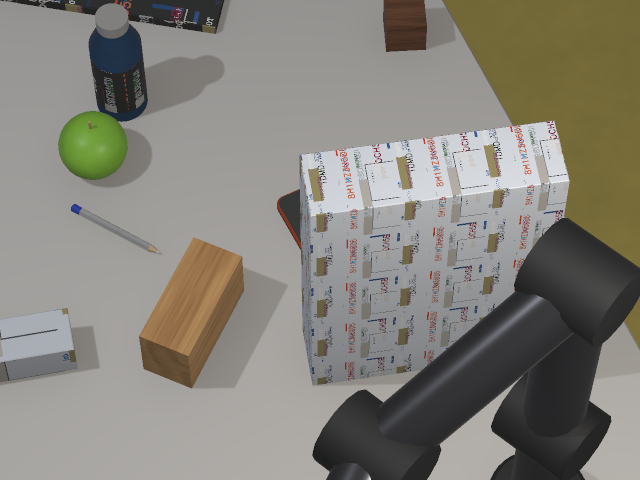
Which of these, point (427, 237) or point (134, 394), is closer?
point (427, 237)

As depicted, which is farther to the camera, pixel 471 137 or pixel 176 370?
pixel 176 370

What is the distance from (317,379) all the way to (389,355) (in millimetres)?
69

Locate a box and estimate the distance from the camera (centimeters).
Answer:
(418, 242), 199.8 centimeters

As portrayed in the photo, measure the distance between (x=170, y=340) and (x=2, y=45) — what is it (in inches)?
15.85

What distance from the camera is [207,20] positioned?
7.800 feet

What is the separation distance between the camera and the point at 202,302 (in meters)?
2.162

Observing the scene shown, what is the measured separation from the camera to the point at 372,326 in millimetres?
2110

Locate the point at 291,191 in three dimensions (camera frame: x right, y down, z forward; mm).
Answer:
(-27, -45, 2292)

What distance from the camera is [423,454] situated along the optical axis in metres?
1.817

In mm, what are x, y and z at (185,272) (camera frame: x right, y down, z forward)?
(-119, 29, 2177)

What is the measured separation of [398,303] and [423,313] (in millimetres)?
33

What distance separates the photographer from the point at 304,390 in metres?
2.187

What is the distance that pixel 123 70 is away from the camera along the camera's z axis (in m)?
2.260

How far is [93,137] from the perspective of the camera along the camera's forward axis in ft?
7.395

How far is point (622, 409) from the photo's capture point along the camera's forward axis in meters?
2.177

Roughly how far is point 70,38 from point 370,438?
0.714 meters

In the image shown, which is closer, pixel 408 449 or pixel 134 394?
pixel 408 449

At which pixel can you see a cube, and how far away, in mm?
(404, 25), 2340 mm
